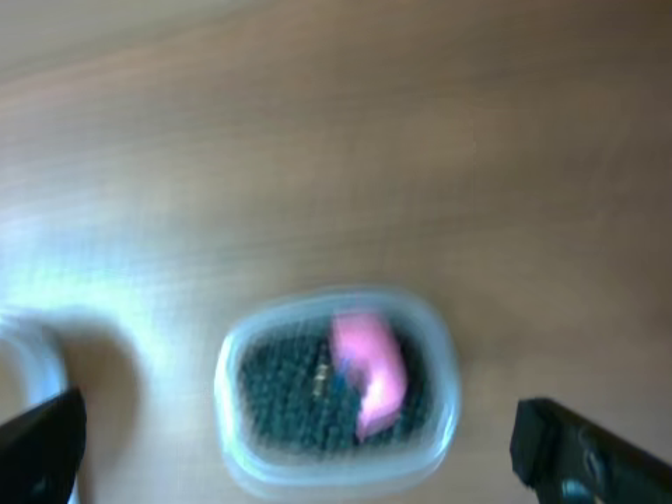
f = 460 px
the spot at pixel 164,198 range from camera (inches) = 16.5
the spot at pixel 396,247 camera distance (inches) = 15.3
camera-to-spot at pixel 17,116 distance (inches) = 17.8
the spot at pixel 373,23 / the spot at pixel 221,268 distance (inches) = 10.3
depth at the spot at pixel 373,23 (inches) = 16.4
distance the spot at pixel 501,457 to the spot at pixel 626,126 (inches) = 11.1
dist the spot at pixel 396,247 to the spot at pixel 17,116 (inches) = 16.3
the spot at pixel 626,126 camera depth (inches) = 14.9
